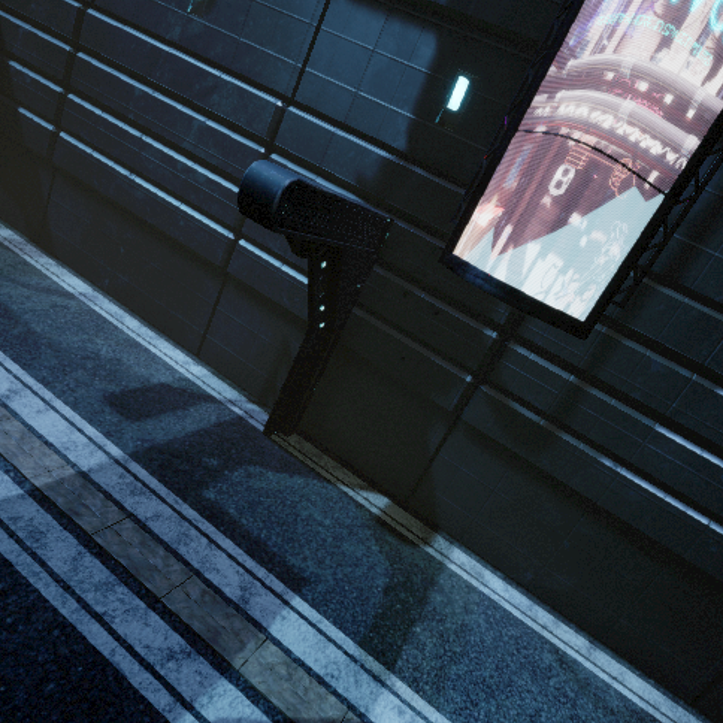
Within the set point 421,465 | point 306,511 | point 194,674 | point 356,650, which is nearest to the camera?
point 194,674

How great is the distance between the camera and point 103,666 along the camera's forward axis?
4795mm

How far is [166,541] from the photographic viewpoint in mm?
6519

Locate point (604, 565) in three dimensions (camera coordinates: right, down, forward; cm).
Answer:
(435, 366, 834)

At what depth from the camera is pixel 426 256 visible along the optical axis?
8.79 metres

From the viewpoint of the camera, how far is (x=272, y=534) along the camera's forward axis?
7.46m

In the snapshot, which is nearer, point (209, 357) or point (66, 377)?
point (66, 377)

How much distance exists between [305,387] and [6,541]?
17.8 feet

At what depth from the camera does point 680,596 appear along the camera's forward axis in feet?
25.9

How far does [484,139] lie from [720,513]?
23.8ft

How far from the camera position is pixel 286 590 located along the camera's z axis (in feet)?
21.6

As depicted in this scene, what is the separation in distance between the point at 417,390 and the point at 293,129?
18.6 ft

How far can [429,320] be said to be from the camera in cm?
891

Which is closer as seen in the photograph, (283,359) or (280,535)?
(280,535)

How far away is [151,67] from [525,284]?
9.35m

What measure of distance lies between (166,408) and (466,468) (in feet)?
19.3

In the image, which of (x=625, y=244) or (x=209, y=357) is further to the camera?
(x=209, y=357)

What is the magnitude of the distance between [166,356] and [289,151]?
5238mm

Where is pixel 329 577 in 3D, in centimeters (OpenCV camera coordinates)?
(-48, 327, 716)

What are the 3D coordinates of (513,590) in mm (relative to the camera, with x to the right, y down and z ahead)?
(2874, 4342, 8836)

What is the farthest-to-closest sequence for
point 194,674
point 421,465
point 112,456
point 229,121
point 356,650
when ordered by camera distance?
1. point 229,121
2. point 421,465
3. point 112,456
4. point 356,650
5. point 194,674

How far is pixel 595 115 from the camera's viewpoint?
7.62 meters

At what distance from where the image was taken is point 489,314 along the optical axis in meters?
8.44
